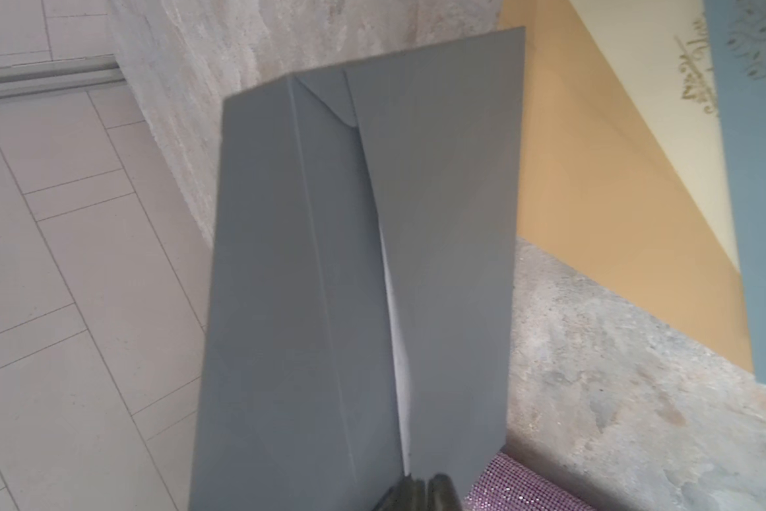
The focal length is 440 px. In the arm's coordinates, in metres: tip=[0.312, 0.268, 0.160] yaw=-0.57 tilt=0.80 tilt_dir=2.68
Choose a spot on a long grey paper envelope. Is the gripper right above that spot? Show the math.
Long grey paper envelope: pixel (369, 152)
Going straight down, the gripper lands at: (676, 241)
Gap right in the picture ~ -0.050 m
Gap up in the picture ~ 0.051 m
Picture right, in the arm's axes = (cos(yaw), sin(yaw)) = (cos(-0.57), sin(-0.57)) = (0.842, -0.540)
Picture up, in the arm's axes = (-sin(yaw), cos(yaw)) = (0.540, 0.842)
Move = gap right * picture right + gap up * picture up = -0.050 * (0.842, -0.540) + 0.051 * (0.540, 0.842) = (-0.015, 0.070) m
New position = tip + move = (0.312, 0.268) + (-0.015, 0.070) = (0.297, 0.338) m
Distance to move = sqrt((-0.015)**2 + 0.070**2) = 0.072 m
Lined up (within 0.02 m)? 0.072 >= 0.02, so no
